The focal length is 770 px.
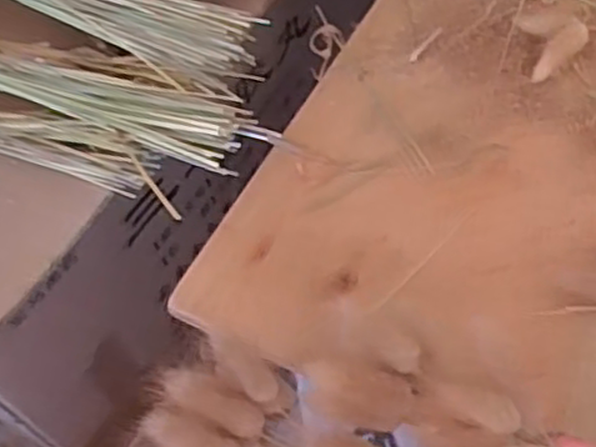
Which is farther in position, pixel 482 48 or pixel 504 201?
pixel 482 48

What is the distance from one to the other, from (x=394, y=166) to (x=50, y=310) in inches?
17.66

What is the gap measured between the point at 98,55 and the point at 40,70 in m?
0.041

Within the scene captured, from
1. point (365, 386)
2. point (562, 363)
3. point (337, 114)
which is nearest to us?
point (365, 386)

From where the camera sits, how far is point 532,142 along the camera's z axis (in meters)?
0.451

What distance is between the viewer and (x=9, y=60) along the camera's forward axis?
1.459 feet

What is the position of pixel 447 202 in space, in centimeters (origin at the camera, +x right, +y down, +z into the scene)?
(8.5, -1.2, 43.4)

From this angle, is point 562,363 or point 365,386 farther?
point 562,363

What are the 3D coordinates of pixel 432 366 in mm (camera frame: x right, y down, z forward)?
(53, 55, 305)

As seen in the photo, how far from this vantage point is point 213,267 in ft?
1.426

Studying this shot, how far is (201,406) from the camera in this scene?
0.988 ft

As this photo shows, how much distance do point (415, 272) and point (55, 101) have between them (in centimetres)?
22.1

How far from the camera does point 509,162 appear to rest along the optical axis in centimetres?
44.5

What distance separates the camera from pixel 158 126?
0.416 metres

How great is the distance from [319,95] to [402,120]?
0.197 feet

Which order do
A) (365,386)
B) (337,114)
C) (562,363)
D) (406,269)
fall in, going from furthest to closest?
(337,114) > (406,269) > (562,363) > (365,386)

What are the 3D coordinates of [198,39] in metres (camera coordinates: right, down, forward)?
(-0.056, -0.104, 0.432)

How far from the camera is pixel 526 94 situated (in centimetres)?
46.7

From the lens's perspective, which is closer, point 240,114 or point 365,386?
point 365,386

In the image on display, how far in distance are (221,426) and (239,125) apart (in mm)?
176

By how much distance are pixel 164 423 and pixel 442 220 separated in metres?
0.202

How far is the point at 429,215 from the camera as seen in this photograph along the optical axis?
43.2 cm

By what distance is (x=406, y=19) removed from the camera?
0.527 m
